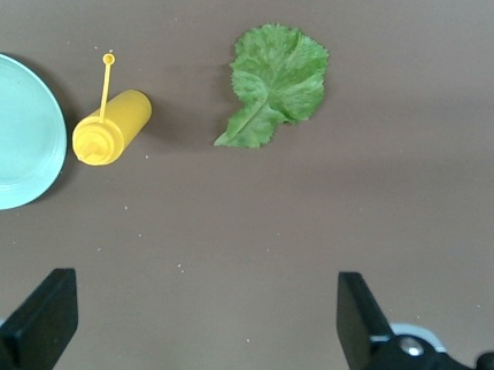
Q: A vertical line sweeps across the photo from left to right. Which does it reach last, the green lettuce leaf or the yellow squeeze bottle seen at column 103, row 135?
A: the green lettuce leaf
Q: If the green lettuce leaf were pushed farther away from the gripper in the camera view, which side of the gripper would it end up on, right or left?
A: right
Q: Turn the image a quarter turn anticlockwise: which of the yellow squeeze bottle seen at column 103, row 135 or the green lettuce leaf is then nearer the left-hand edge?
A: the green lettuce leaf
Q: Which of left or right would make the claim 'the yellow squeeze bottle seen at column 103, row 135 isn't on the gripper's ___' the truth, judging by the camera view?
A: right
